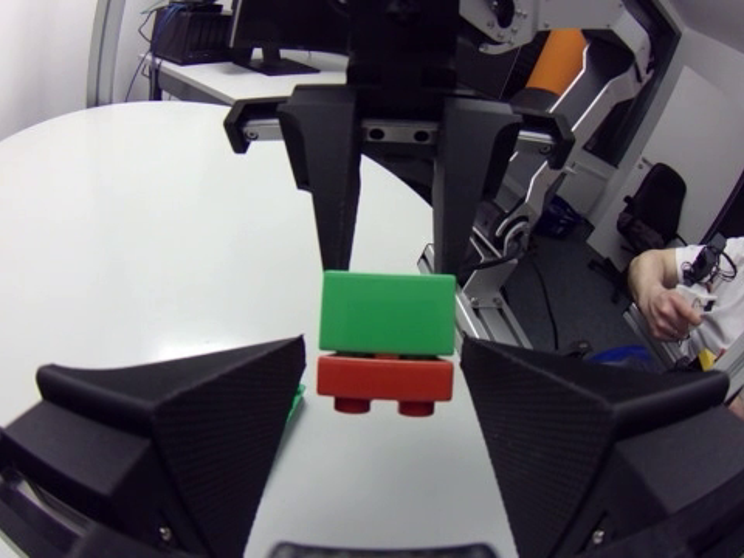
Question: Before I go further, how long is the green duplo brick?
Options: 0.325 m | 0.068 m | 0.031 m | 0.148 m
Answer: 0.031 m

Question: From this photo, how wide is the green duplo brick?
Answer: 0.018 m.

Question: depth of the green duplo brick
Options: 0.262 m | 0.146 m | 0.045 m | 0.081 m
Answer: 0.081 m

